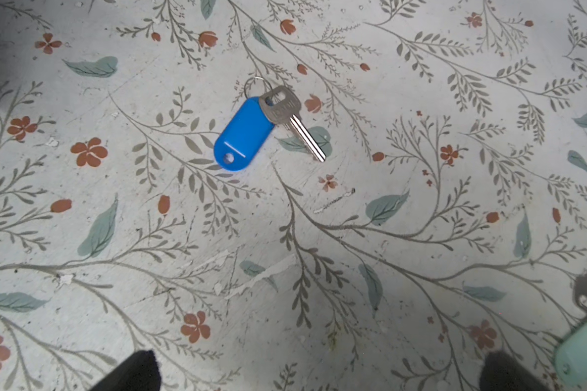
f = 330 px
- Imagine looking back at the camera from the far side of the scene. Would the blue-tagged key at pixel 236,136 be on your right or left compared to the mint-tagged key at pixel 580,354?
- right
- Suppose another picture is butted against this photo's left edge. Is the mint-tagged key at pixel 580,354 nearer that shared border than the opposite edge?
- no
